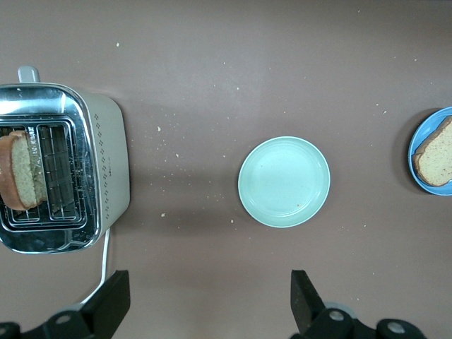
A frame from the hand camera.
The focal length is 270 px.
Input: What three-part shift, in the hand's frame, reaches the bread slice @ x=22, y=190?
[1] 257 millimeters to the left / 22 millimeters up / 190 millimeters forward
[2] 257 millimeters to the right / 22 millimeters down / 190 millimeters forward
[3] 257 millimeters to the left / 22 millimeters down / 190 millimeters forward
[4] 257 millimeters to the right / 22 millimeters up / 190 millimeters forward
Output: [1]
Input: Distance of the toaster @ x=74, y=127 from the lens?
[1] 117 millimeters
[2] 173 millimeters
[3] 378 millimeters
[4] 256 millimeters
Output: [3]
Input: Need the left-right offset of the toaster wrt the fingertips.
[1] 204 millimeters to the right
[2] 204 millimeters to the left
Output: [2]
